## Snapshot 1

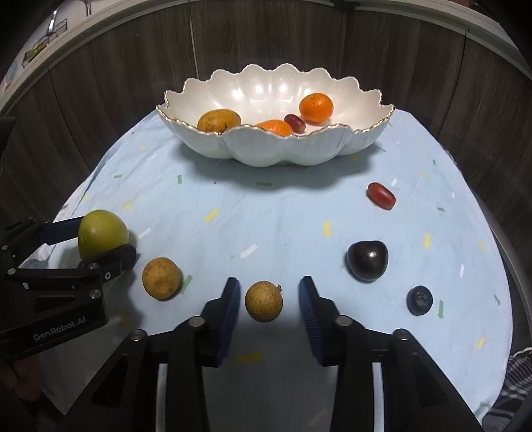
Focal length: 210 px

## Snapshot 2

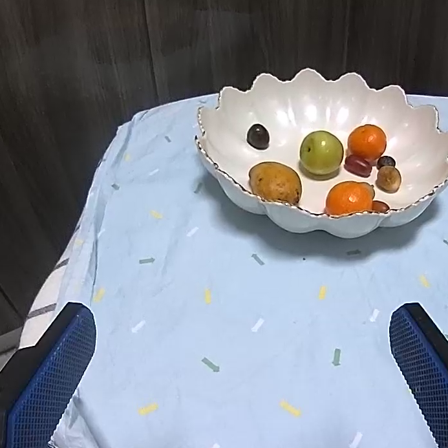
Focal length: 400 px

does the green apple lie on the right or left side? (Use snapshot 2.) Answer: Right.
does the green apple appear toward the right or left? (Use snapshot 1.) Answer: Left.
